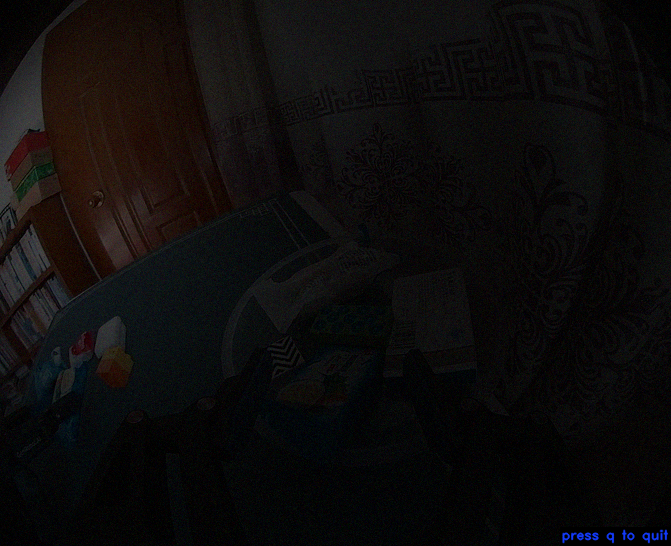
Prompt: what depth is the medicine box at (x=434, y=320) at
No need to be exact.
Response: 18cm

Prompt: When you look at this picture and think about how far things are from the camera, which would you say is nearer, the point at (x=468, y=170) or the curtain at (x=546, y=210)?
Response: the curtain at (x=546, y=210)

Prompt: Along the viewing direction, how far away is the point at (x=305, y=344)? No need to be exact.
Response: 21cm

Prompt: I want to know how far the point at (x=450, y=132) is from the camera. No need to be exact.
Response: 16cm

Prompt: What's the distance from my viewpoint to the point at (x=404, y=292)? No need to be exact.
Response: 21cm

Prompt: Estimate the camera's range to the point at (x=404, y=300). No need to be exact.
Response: 20cm

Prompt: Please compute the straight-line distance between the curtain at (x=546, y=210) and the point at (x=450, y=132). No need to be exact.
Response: 12cm

